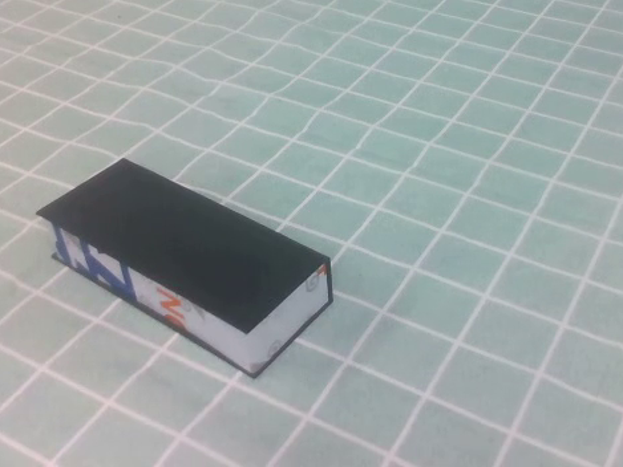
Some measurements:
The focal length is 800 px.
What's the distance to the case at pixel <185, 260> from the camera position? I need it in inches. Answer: ~18 inches
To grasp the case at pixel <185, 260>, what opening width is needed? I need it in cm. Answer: ~7 centimeters
